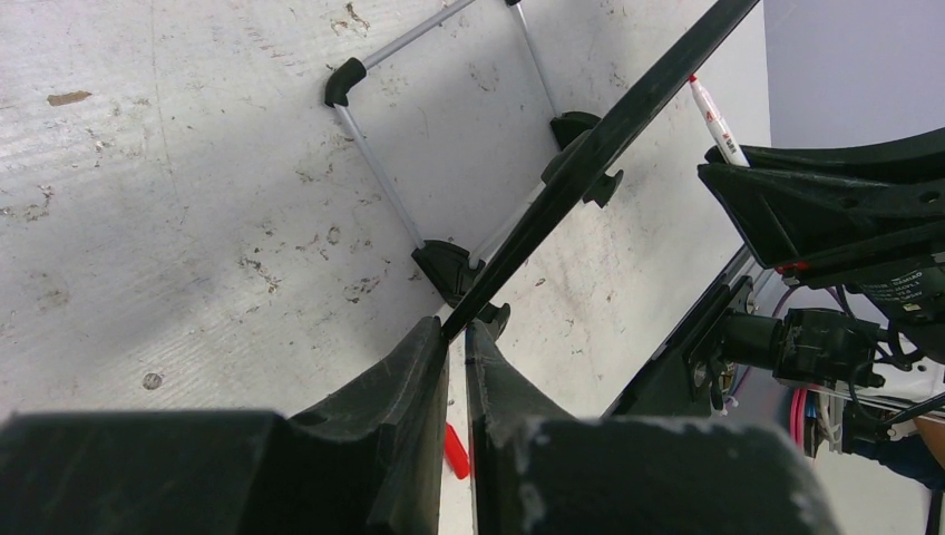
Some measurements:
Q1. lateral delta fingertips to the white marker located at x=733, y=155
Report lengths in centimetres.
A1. Best guess: 16.7cm to the right.

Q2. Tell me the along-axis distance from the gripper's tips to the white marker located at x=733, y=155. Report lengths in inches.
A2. Estimated 6.5in.

